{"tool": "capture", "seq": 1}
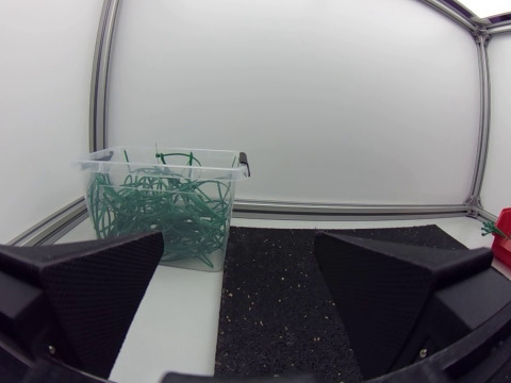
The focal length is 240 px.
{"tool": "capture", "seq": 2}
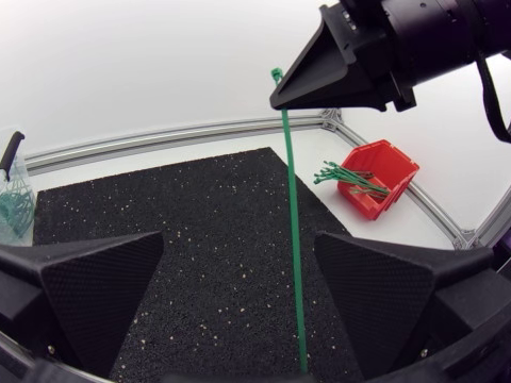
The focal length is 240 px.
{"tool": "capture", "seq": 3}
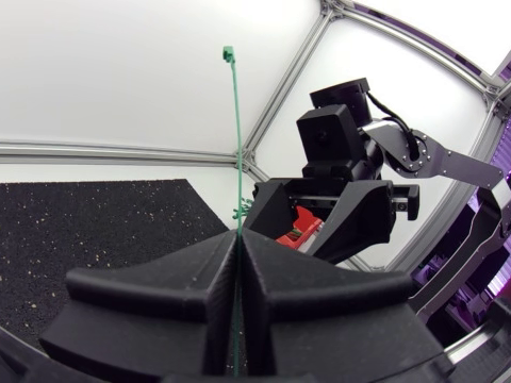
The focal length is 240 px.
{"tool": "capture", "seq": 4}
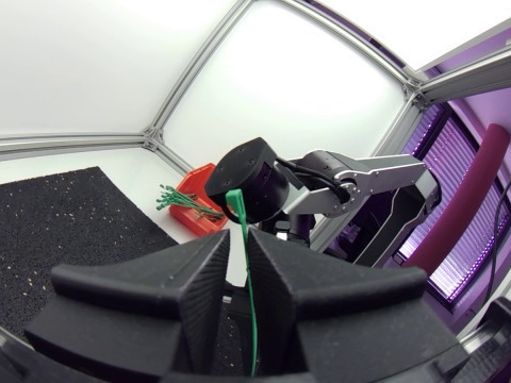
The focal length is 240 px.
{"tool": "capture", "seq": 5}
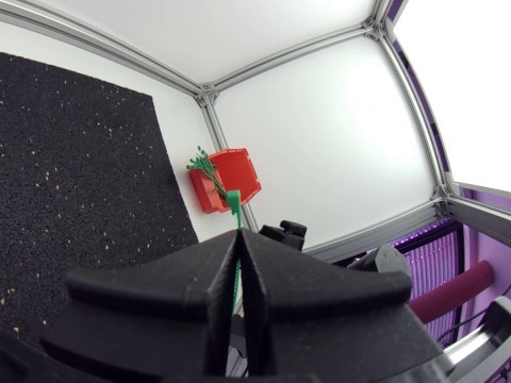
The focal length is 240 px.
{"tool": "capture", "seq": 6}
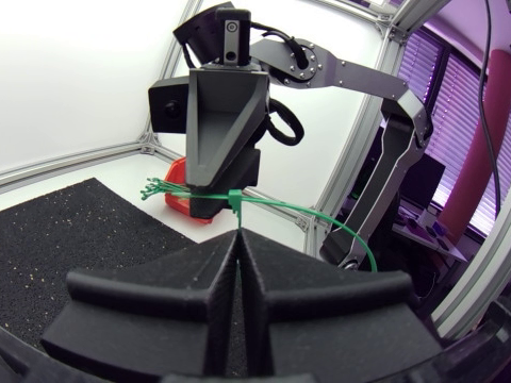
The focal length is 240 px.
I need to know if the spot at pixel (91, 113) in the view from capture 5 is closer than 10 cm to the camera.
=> No
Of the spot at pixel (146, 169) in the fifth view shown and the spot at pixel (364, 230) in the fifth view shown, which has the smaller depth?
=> The spot at pixel (146, 169) in the fifth view shown
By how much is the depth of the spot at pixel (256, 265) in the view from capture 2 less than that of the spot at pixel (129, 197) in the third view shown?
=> 7.1 cm
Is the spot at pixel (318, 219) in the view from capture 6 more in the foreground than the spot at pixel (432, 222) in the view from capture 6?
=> Yes
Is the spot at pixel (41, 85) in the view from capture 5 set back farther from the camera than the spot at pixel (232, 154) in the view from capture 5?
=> No
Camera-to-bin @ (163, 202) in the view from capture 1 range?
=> About 32.6 cm
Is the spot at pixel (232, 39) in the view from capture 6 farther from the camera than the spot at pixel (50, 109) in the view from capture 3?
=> No
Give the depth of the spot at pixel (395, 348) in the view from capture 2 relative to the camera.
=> About 5.2 cm
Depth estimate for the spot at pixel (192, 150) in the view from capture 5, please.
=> About 69.5 cm
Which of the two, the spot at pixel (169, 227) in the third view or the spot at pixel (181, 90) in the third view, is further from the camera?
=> The spot at pixel (181, 90) in the third view
